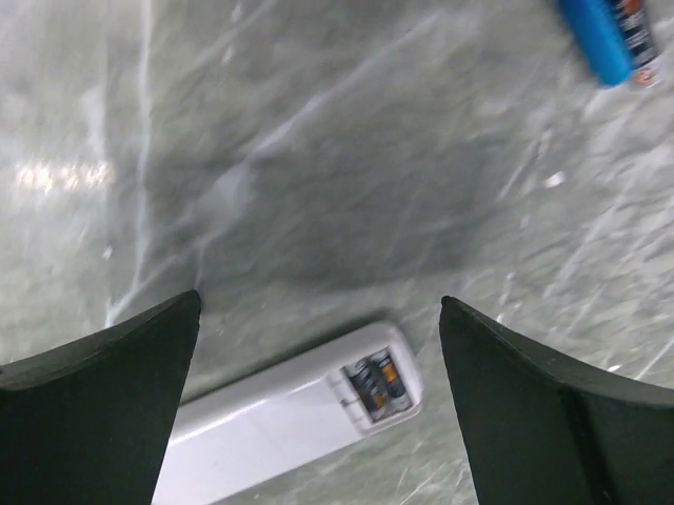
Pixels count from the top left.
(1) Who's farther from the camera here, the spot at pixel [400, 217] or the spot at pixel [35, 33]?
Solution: the spot at pixel [400, 217]
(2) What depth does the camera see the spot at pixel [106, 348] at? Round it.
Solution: 9 cm
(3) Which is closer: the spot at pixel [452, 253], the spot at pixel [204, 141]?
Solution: the spot at pixel [204, 141]
